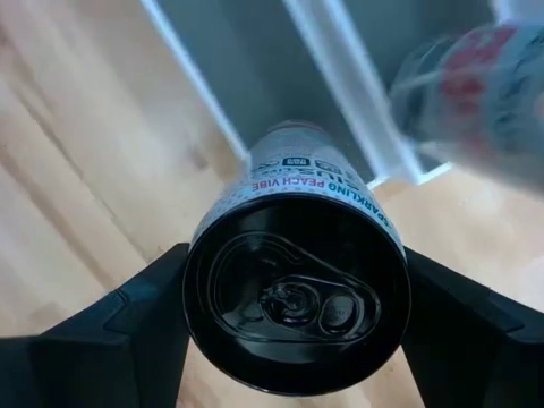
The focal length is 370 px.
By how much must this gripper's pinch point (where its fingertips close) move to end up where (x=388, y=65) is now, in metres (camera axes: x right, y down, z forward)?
(0.050, -0.088, 0.078)

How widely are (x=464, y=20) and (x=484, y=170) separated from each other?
0.342ft

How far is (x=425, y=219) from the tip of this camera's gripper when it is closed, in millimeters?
217

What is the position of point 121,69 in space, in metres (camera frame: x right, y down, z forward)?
(-0.104, -0.093, 0.253)

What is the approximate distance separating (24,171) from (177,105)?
0.415 ft

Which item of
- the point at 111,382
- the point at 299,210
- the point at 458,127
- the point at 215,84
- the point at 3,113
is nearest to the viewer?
the point at 111,382

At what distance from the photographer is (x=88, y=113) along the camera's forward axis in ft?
0.855

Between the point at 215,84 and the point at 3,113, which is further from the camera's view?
the point at 3,113

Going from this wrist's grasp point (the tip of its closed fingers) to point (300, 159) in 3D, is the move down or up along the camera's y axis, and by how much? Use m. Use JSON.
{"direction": "up", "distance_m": 0.031}

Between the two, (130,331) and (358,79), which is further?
(358,79)

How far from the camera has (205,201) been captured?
28.3cm

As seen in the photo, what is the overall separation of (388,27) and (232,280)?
0.155m

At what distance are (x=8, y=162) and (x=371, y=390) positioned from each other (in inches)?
14.09

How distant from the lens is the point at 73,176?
27.3cm

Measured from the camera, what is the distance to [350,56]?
0.617 ft

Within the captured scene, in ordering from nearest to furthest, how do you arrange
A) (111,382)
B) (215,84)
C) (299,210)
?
1. (111,382)
2. (299,210)
3. (215,84)

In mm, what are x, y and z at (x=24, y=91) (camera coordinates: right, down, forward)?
(-175, -79, 254)

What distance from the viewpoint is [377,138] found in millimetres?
217

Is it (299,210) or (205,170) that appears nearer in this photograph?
(299,210)

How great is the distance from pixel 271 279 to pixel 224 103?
159 mm

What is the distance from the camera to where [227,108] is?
0.226 m

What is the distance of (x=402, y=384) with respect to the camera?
1.113ft

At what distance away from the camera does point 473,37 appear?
5.11 inches

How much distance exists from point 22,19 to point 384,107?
24.3cm

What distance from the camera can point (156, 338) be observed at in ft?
0.237

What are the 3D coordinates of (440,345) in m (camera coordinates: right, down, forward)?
(0.036, 0.030, 0.079)

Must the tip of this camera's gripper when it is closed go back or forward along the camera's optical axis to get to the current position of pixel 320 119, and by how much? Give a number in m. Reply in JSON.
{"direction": "forward", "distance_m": 0.120}
